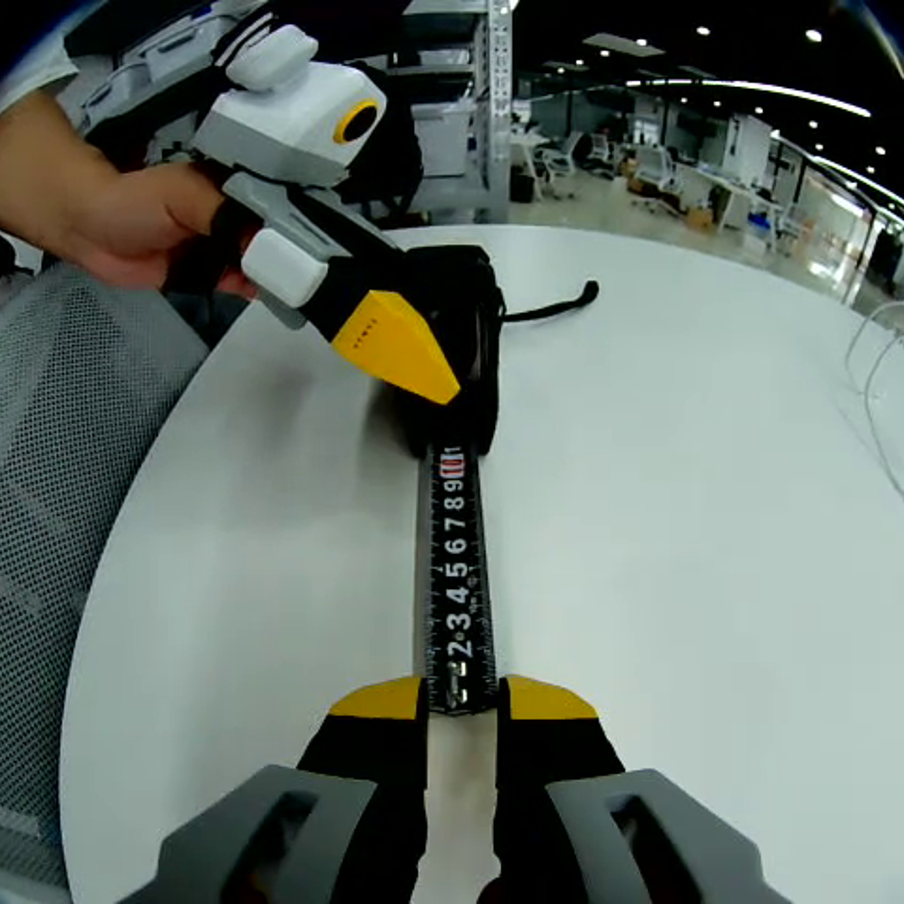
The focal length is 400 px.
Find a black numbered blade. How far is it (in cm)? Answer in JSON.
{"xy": [462, 667], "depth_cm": 11.2}
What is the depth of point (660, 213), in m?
2.968
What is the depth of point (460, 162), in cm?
96.7
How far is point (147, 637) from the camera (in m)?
0.132
